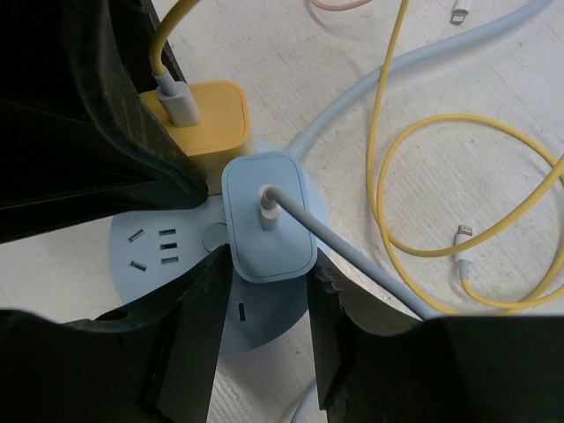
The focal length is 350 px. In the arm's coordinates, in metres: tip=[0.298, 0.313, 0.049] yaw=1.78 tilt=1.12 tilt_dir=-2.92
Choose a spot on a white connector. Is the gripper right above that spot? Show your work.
White connector: at (174, 96)
Spot straight below the gripper: (267, 255)
Gap right in the image ~ -0.026 m
Gap up in the image ~ 0.040 m
Image right, in the arm's axes = (cos(yaw), sin(yaw)) = (cos(1.78), sin(1.78)) = (-0.208, 0.978)
Image up, in the arm's axes = (-sin(yaw), cos(yaw)) = (-0.978, -0.208)
Move = gap right * image right + gap up * image up = -0.026 * (-0.208, 0.978) + 0.040 * (-0.978, -0.208) = (-0.034, -0.034) m
Target = tip + move = (0.298, 0.313) + (-0.034, -0.034) = (0.264, 0.279) m
Distance to move = sqrt((-0.034)**2 + (-0.034)**2) = 0.048 m
Lined up (within 0.02 m)? 0.048 >= 0.02, so no
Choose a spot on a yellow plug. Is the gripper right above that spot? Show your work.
Yellow plug: at (222, 138)
Spot straight below the gripper: (267, 255)
Gap right in the image ~ -0.014 m
Gap up in the image ~ 0.034 m
Image right, in the arm's axes = (cos(yaw), sin(yaw)) = (cos(1.78), sin(1.78)) = (-0.208, 0.978)
Image up, in the arm's axes = (-sin(yaw), cos(yaw)) = (-0.978, -0.208)
Move = gap right * image right + gap up * image up = -0.014 * (-0.208, 0.978) + 0.034 * (-0.978, -0.208) = (-0.030, -0.021) m
Target = tip + move = (0.298, 0.313) + (-0.030, -0.021) = (0.268, 0.292) m
Distance to move = sqrt((-0.030)**2 + (-0.021)**2) = 0.037 m
Lined up (within 0.02 m)? 0.037 >= 0.02, so no
